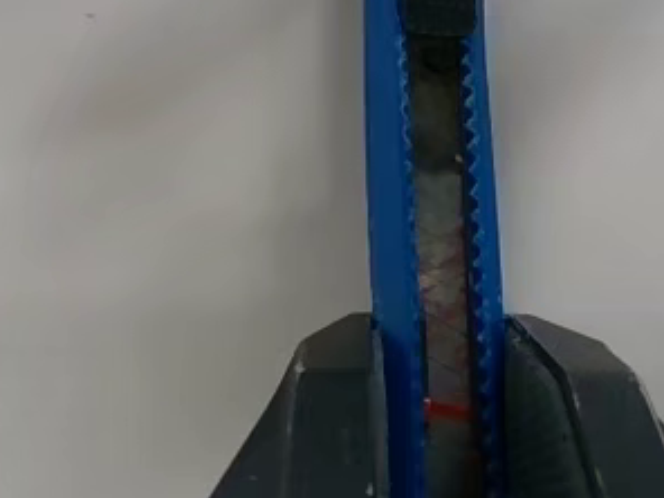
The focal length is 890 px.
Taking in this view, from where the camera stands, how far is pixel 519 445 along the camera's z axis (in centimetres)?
8.4

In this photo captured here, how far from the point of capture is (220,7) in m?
0.121

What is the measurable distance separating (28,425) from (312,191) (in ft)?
0.143

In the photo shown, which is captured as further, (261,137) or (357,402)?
(261,137)

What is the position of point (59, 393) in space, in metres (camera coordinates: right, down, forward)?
(-0.032, 0.017, 0.106)

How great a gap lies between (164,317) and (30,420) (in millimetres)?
20

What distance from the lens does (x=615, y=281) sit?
0.106m

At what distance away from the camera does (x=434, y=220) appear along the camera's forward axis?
100mm

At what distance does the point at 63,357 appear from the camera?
108mm

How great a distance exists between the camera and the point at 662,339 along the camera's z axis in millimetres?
103

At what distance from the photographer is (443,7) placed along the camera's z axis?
108 mm

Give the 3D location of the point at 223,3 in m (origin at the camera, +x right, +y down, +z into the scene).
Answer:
(-0.014, -0.033, 0.121)

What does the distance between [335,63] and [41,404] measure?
0.056 m

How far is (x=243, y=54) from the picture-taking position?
0.387 feet

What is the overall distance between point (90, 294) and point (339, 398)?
0.048 m

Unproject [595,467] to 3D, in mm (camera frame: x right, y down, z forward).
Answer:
(20, 17, 66)

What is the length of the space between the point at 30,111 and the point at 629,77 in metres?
0.079

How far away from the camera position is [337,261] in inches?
4.14

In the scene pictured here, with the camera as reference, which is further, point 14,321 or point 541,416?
point 14,321

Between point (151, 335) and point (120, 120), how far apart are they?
1.18 inches

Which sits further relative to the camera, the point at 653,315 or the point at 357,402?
the point at 653,315
